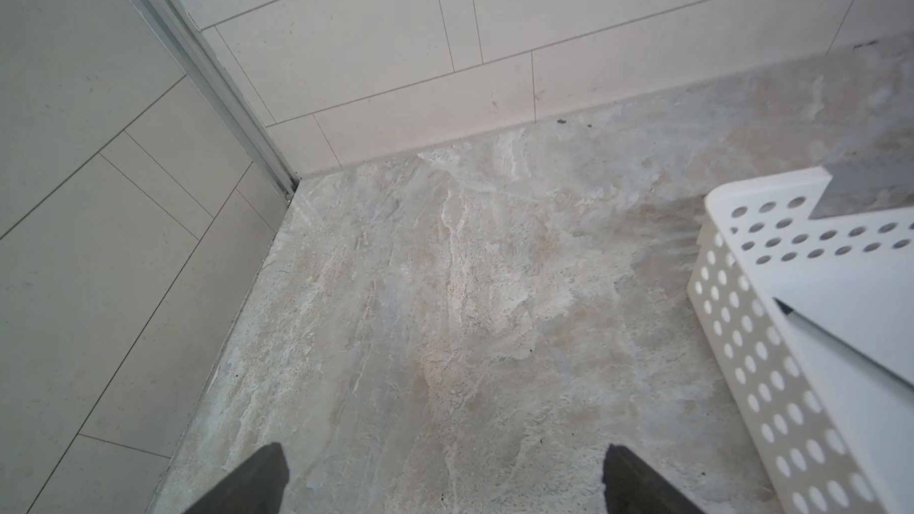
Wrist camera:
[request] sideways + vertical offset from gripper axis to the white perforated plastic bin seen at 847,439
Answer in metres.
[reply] 0.149 metres to the right, then 0.026 metres down
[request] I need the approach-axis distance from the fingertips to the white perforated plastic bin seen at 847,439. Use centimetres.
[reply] approx. 2.1 centimetres
